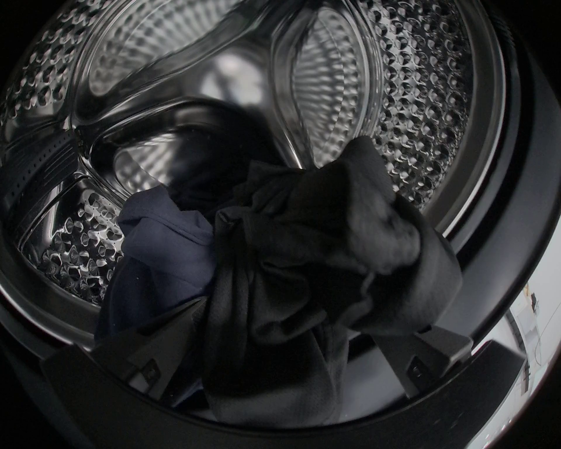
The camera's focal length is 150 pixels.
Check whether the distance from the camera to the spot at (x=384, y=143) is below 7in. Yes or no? no
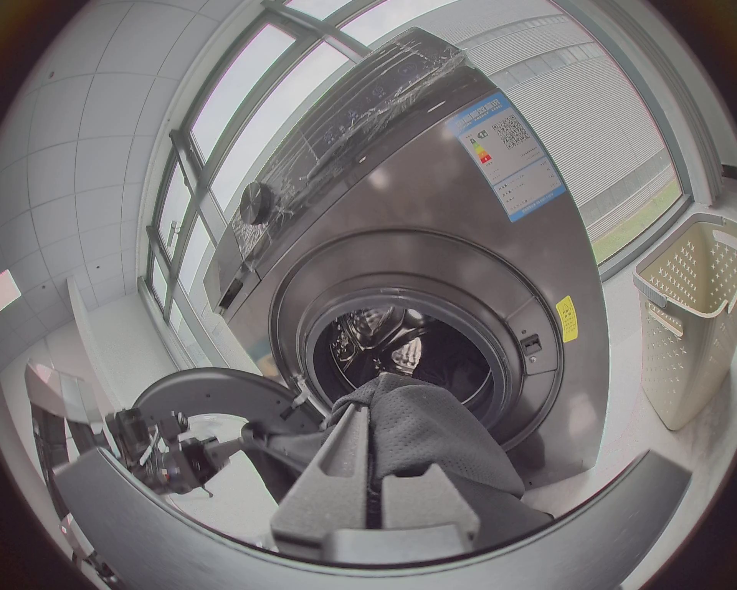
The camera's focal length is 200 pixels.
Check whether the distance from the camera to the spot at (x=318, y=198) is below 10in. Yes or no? yes
